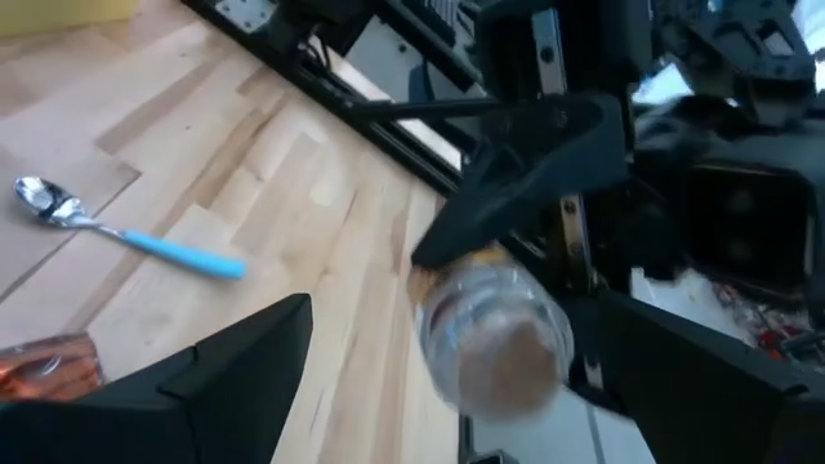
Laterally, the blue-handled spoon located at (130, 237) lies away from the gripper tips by 22 centimetres left.
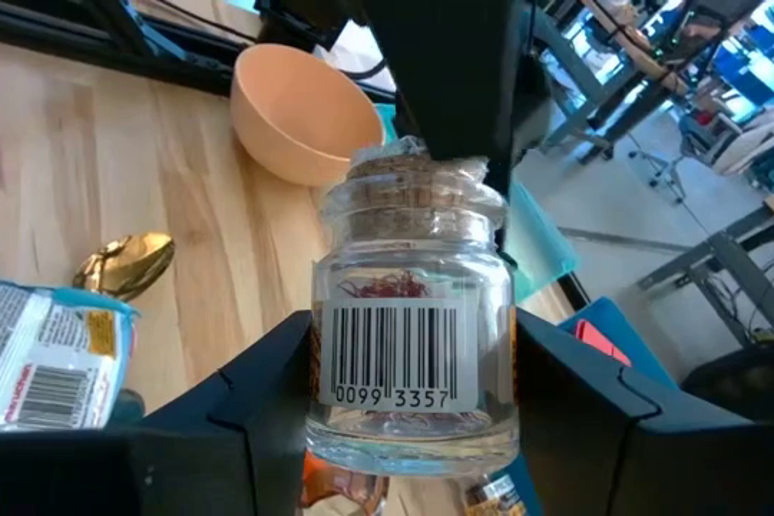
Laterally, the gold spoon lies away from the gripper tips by 17 centimetres left.
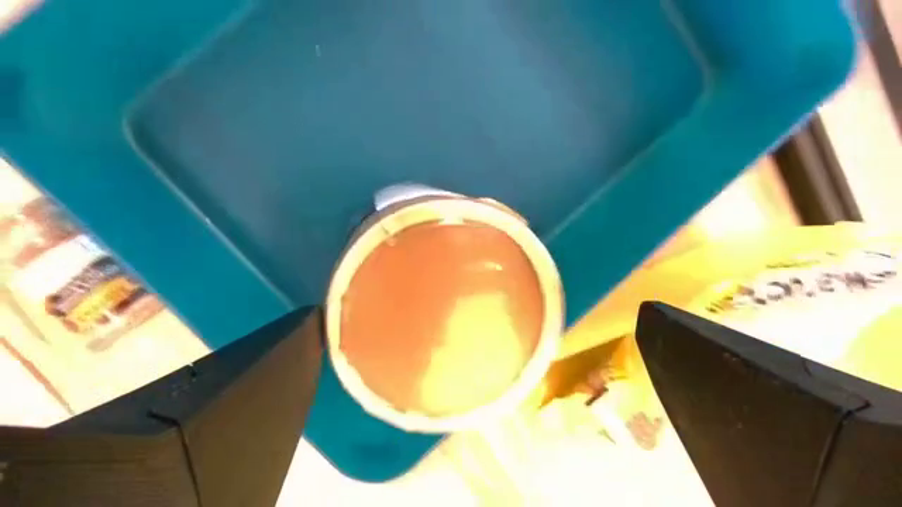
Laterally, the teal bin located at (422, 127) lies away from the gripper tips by 2 centimetres left.
